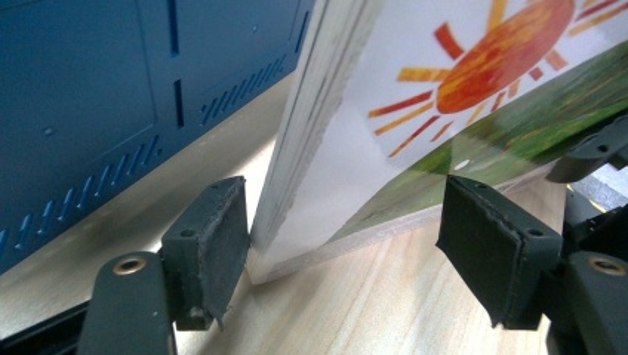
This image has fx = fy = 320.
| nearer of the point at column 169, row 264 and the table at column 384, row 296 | The point at column 169, row 264 |
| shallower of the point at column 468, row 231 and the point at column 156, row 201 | The point at column 468, row 231 |
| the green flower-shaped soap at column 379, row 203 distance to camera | No green flower-shaped soap in this image |
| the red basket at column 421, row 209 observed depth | No red basket in this image |
